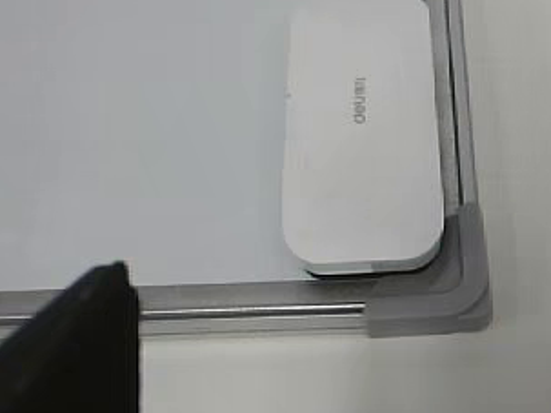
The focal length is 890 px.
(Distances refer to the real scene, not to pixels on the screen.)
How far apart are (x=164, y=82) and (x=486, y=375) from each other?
19.5 centimetres

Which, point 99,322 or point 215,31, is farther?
point 215,31

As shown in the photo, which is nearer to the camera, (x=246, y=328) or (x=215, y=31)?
(x=246, y=328)

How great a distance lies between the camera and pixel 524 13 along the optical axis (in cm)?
40.3

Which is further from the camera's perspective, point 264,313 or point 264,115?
point 264,115

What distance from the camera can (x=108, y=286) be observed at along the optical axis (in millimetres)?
111

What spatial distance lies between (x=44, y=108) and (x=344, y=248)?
166 mm

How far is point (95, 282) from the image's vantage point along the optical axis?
0.113 m

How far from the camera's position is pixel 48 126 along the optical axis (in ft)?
1.352

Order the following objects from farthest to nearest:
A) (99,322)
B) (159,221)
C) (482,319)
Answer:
(159,221) → (482,319) → (99,322)

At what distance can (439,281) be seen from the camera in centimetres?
33.1

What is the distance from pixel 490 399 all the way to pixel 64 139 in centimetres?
21.4

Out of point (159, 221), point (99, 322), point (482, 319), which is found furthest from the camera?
point (159, 221)

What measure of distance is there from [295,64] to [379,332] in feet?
0.408

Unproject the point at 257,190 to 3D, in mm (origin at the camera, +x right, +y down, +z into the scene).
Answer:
(-7, -7, 374)

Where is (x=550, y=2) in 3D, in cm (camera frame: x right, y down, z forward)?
(12.9, -9.6, 40.4)

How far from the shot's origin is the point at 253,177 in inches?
14.88

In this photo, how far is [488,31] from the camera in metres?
0.401

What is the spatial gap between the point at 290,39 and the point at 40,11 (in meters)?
0.134

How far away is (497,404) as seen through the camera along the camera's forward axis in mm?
319

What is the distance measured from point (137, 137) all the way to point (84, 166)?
0.083 feet

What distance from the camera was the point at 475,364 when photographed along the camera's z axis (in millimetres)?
327

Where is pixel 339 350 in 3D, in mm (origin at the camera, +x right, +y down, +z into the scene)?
(24, 54, 339)
